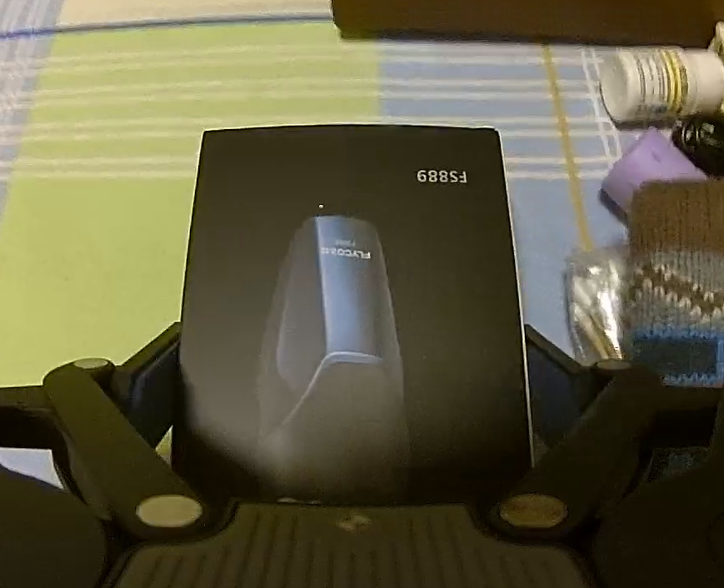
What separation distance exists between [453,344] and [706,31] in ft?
0.622

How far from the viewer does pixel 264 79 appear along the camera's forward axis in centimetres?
22.9

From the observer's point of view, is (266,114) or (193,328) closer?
(193,328)

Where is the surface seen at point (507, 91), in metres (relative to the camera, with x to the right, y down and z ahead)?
(0.057, -0.077, 0.227)

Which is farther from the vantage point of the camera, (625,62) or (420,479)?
(625,62)

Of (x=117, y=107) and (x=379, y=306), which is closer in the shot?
(x=379, y=306)

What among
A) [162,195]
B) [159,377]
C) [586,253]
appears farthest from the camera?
[162,195]

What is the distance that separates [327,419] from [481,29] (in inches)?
6.77

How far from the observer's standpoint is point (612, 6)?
8.14 inches

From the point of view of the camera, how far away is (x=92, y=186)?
0.706 ft

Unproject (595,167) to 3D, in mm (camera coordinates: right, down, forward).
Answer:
(87, -44, 216)

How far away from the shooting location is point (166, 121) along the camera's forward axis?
0.733 ft

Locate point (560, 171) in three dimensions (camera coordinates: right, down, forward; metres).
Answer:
(0.072, -0.043, 0.215)

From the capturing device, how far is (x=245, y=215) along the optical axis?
14.2cm

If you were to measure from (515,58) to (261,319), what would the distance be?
0.162 metres

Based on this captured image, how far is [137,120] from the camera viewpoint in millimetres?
224

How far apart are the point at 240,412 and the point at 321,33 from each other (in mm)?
168

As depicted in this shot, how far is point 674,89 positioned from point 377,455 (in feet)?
0.565

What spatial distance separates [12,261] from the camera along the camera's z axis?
0.206m

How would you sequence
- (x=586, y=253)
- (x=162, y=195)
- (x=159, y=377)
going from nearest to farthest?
(x=159, y=377), (x=586, y=253), (x=162, y=195)

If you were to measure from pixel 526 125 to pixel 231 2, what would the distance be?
0.135 meters

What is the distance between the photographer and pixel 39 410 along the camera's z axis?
87 mm

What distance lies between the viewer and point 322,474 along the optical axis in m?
0.123
